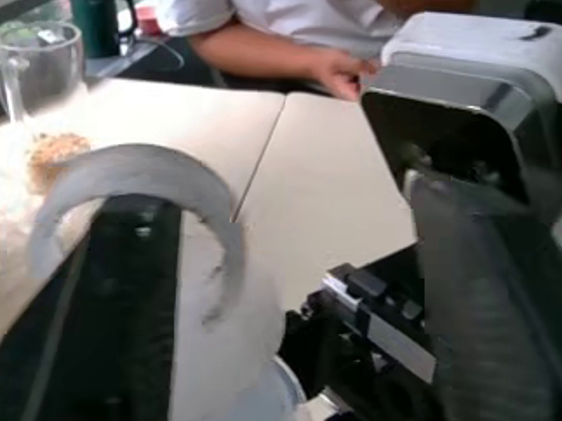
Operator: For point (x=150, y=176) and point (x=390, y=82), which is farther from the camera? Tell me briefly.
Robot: Point (x=390, y=82), by depth.
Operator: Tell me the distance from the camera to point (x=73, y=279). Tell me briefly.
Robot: Somewhere near 77 mm.
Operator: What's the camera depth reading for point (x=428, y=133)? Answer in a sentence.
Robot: I'd say 153 mm.
